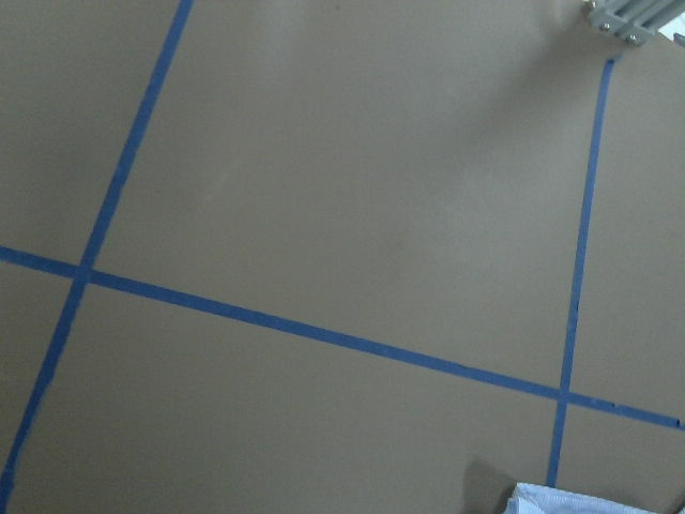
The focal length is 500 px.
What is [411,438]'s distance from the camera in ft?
1.276

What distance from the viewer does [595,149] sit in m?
0.480

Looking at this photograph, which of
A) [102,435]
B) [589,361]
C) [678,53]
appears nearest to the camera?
[102,435]

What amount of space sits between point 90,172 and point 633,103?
0.506 meters

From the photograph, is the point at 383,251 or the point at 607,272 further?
the point at 607,272

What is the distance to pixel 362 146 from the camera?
16.51 inches

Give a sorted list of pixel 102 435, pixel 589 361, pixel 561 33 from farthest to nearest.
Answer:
pixel 561 33 > pixel 589 361 > pixel 102 435

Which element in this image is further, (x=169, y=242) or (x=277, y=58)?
(x=277, y=58)

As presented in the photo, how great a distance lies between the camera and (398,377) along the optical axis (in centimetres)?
39.4

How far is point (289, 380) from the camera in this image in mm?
374

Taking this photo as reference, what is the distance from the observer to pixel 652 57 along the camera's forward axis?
520mm

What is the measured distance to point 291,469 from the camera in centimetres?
36.4

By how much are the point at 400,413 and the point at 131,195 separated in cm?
26.3

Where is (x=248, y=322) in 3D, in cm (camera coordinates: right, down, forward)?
(-7.1, 4.7, 37.3)

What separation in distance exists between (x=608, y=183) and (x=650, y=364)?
0.565 feet

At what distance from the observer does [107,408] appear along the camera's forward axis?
1.121 ft

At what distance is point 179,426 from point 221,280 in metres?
0.108

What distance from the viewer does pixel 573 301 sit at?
44.5cm

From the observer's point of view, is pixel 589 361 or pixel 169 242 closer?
pixel 169 242

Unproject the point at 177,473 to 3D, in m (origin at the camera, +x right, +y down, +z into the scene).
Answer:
(-0.115, 0.149, 0.345)

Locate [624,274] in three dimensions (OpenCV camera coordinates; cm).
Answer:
(26.3, 1.4, 46.4)

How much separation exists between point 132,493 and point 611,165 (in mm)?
496

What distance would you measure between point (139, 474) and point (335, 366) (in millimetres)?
155
